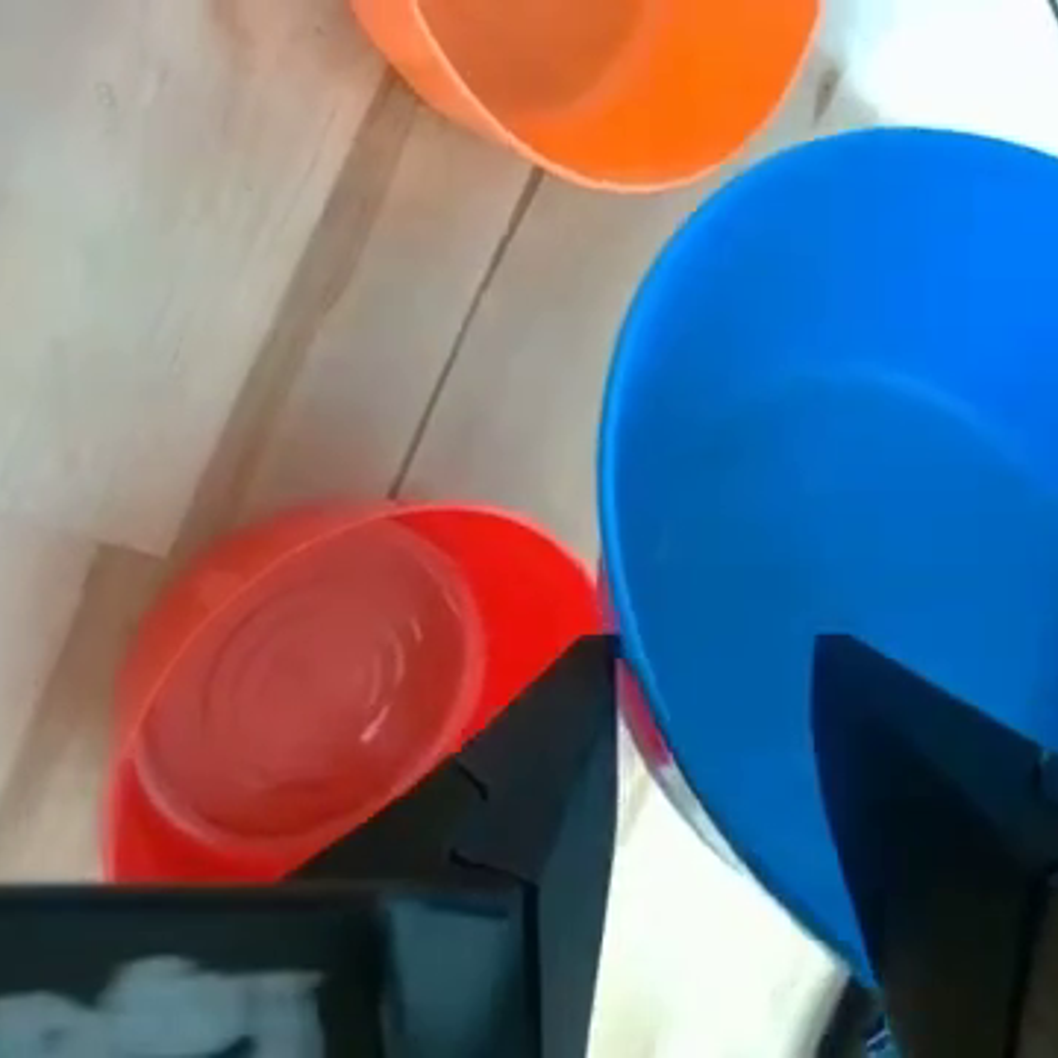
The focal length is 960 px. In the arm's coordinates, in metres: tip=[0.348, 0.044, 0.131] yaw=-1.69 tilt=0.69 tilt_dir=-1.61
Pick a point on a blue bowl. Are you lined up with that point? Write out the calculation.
Blue bowl: pixel (921, 471)
Where the gripper would land, going straight down: (279, 455)
Gap right in the image ≈ 0.063 m
Gap up in the image ≈ 0.011 m
Image right, in the arm's axes = (cos(yaw), sin(yaw)) = (cos(-1.69), sin(-1.69)) = (-0.119, -0.993)
Image up, in the arm's axes = (-sin(yaw), cos(yaw)) = (0.993, -0.119)
Move = gap right × image right + gap up × image up = 0.063 × (-0.119, -0.993) + 0.011 × (0.993, -0.119) = (0.003, -0.064) m
New position = tip + move = (0.348, 0.044) + (0.003, -0.064) = (0.351, -0.020) m
Length of the move = √(0.003² + (-0.064)²) = 0.064 m
Lined up (within 0.02 m)? 0.064 ≥ 0.02, so no
